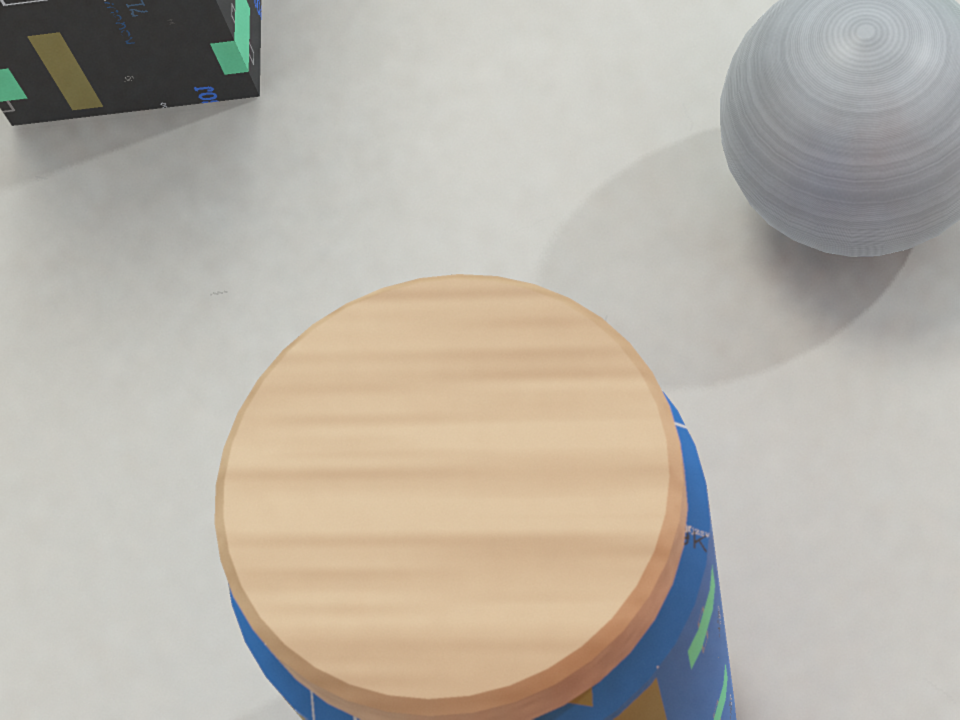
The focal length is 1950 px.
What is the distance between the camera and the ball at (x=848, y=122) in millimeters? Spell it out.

Four hundred twenty-six millimetres

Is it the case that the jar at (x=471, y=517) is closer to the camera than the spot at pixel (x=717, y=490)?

Yes

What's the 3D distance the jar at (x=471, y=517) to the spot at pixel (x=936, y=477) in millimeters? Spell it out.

One hundred eighty-seven millimetres

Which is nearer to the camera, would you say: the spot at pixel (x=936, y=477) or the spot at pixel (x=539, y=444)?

The spot at pixel (x=539, y=444)

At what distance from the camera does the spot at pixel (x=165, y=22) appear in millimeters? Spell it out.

Four hundred ninety-five millimetres

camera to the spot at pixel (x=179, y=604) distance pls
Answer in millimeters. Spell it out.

Four hundred sixty-six millimetres

